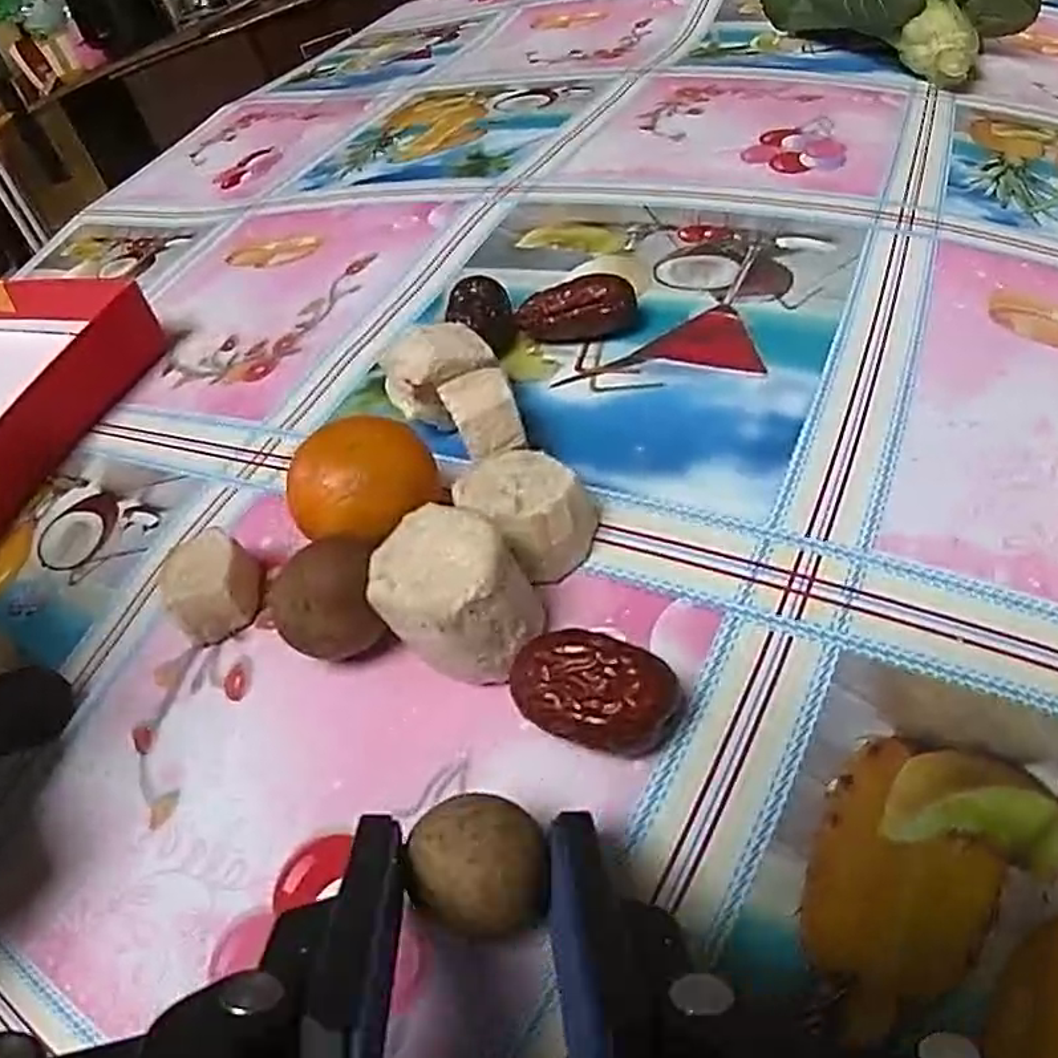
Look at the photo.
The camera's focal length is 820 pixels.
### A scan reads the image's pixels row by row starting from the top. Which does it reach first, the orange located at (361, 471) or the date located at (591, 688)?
The orange

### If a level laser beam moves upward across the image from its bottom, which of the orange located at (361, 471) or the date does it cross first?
The date

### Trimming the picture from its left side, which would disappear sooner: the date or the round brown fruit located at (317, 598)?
The round brown fruit

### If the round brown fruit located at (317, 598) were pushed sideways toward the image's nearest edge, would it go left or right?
Left

